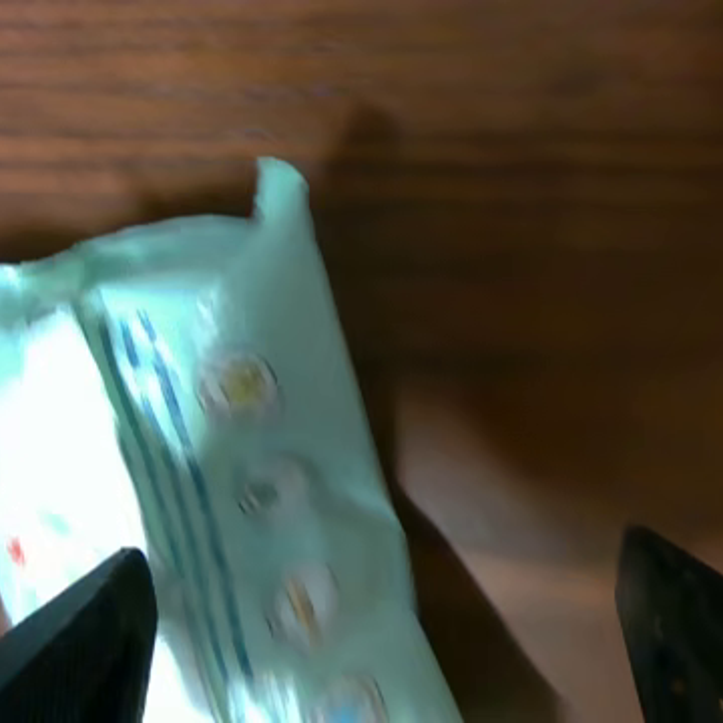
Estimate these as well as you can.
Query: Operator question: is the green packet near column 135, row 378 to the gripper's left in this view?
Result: yes
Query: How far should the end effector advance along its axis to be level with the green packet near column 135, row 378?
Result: about 19mm
